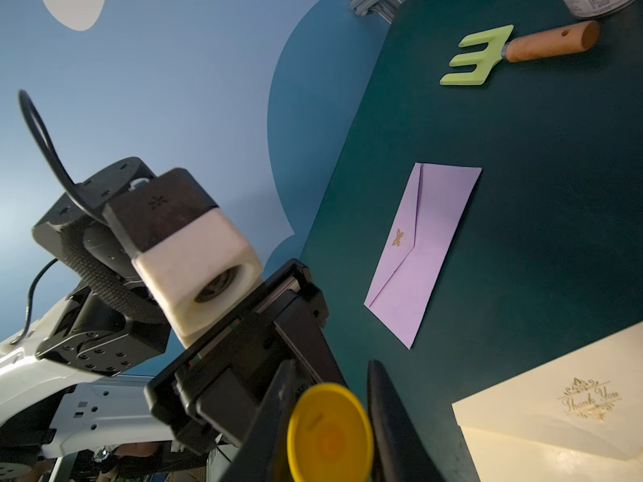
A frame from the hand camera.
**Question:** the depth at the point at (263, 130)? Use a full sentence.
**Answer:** Along the camera's viewing axis, the point at (263, 130) is 587 millimeters out.

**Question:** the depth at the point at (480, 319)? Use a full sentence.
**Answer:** Along the camera's viewing axis, the point at (480, 319) is 275 millimeters out.

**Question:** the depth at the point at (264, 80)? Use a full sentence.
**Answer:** Along the camera's viewing axis, the point at (264, 80) is 554 millimeters out.

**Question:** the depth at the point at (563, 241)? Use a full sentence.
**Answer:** Along the camera's viewing axis, the point at (563, 241) is 231 millimeters out.

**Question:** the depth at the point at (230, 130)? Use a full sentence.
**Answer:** Along the camera's viewing axis, the point at (230, 130) is 566 millimeters out.

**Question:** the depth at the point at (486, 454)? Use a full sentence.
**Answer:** Along the camera's viewing axis, the point at (486, 454) is 243 millimeters out.

